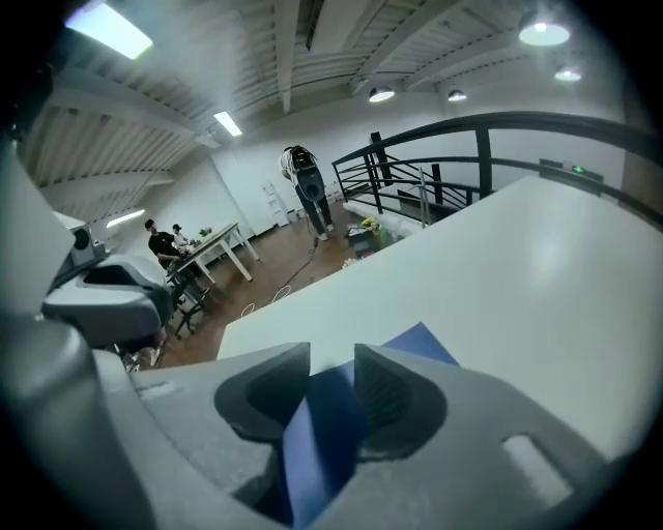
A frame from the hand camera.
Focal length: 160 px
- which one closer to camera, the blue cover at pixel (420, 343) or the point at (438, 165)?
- The blue cover at pixel (420, 343).
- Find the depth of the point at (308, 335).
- 0.14 meters.
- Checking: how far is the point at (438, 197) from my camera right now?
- 3.69 meters.
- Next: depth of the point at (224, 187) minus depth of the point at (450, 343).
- 3.20 meters.
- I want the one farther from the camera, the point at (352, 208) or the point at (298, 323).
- The point at (352, 208).
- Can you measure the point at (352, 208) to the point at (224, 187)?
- 3.32 meters.
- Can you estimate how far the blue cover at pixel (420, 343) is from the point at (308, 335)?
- 0.10 meters.
